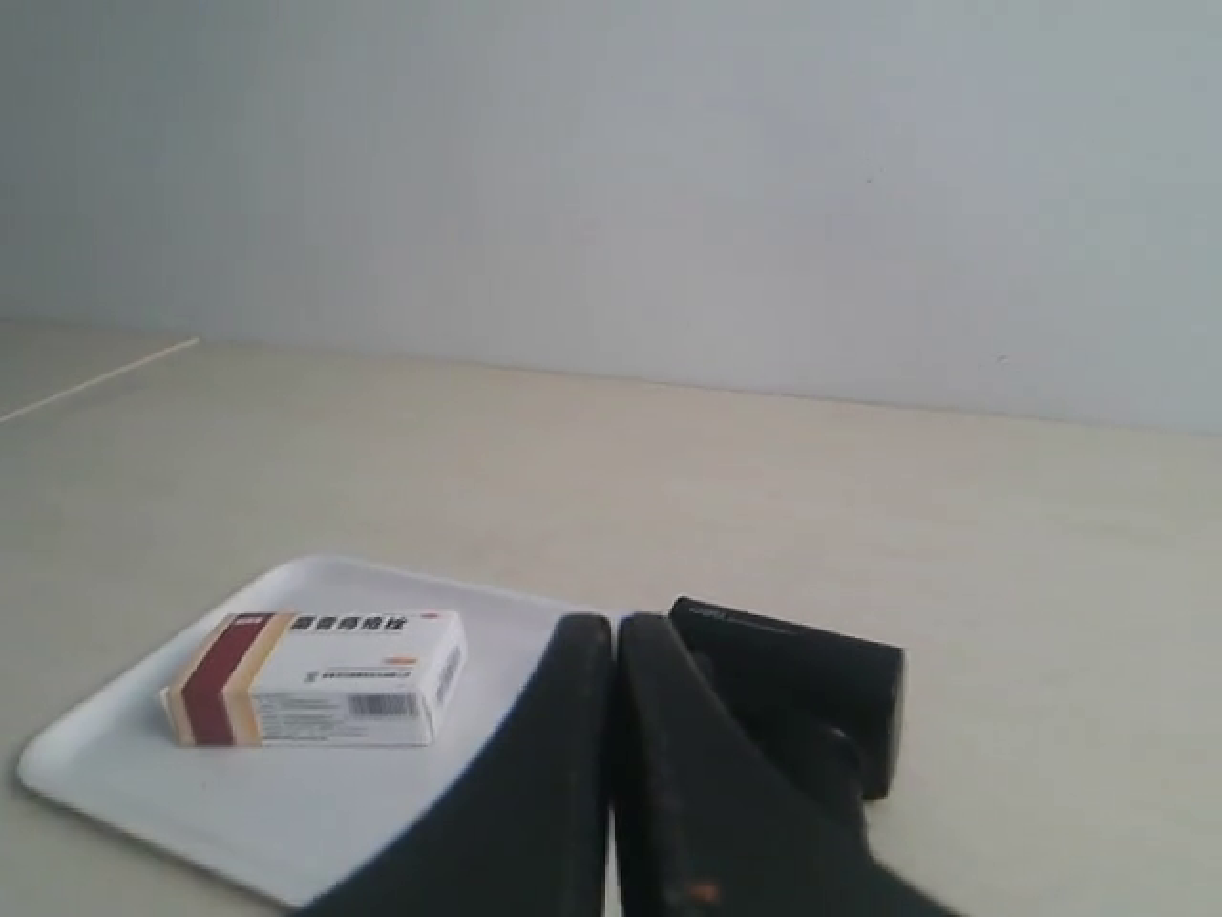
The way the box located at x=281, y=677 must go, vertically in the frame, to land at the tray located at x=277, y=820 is down.
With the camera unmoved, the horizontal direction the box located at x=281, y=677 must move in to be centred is right.
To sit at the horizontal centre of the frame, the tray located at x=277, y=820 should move right.
